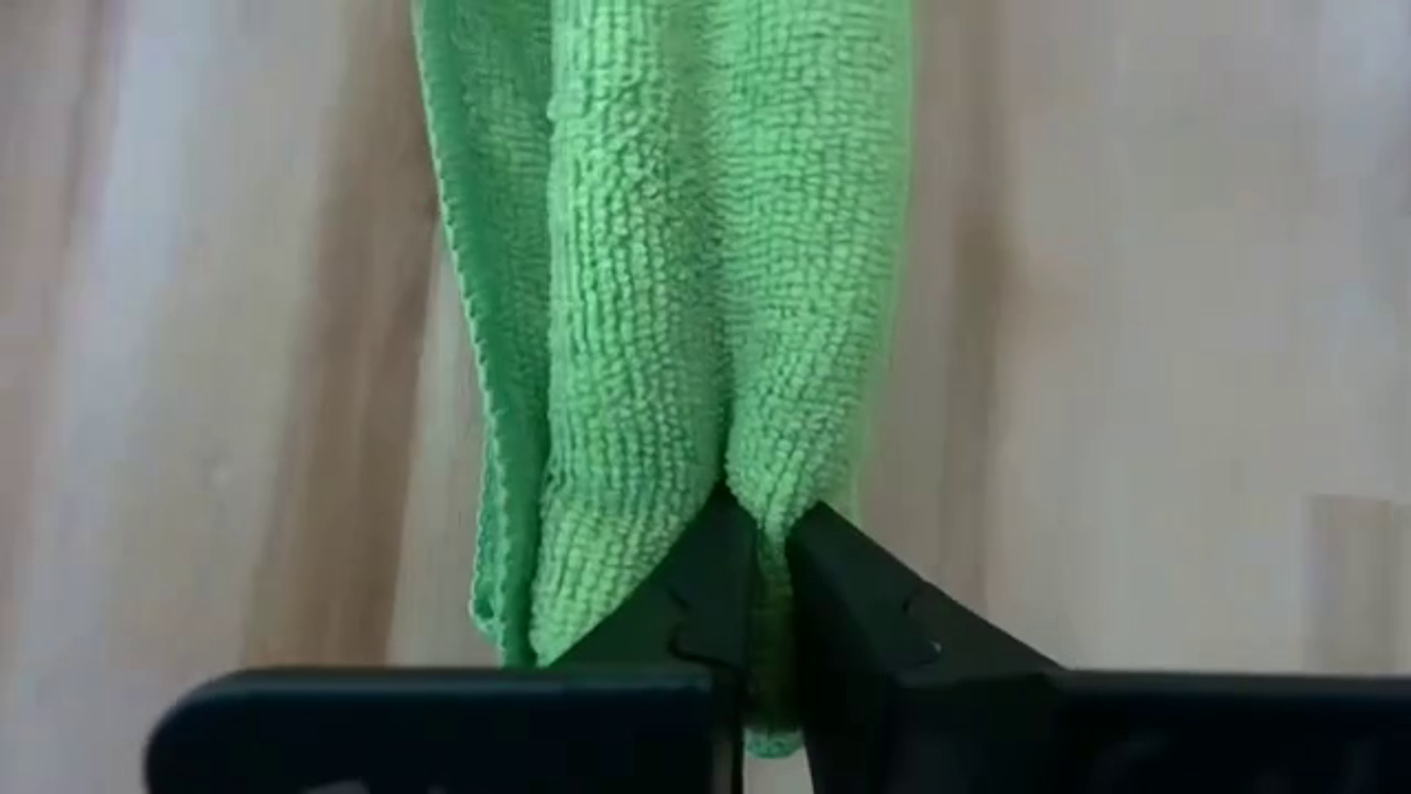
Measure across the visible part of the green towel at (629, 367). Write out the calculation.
Real size ≈ 5.8 cm
Opposite edges: (479, 367), (876, 367)
Apparent size = 876 - 479 = 397 px
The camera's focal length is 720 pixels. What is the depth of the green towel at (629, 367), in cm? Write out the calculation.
Depth = focal length · real size / apparent size = 720 · 5.8 / 397 = 10.5 cm
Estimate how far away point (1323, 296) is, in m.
0.138
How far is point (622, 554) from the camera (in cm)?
9.9
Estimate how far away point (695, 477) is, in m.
0.101
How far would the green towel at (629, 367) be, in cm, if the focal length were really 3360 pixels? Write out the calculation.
Depth = focal length · real size / apparent size = 3360 · 5.8 / 397 = 49.1 cm
